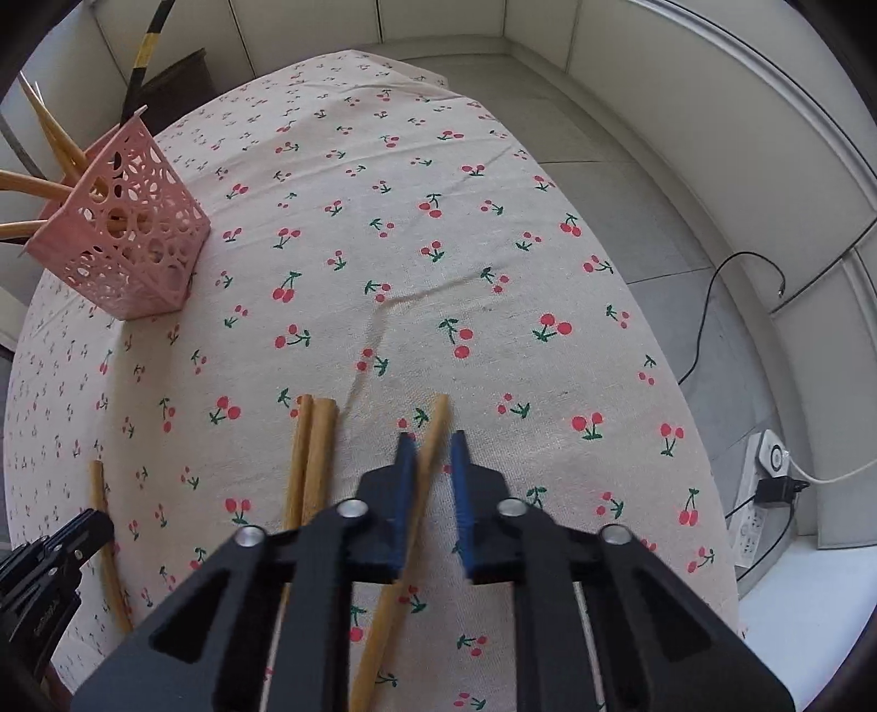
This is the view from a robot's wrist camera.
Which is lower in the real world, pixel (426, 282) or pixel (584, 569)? The one that's lower is pixel (426, 282).
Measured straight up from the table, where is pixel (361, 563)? Relative to the table, the height of pixel (361, 563) is 2.1 inches.
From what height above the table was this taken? The lens's height over the table is 5.1 inches.
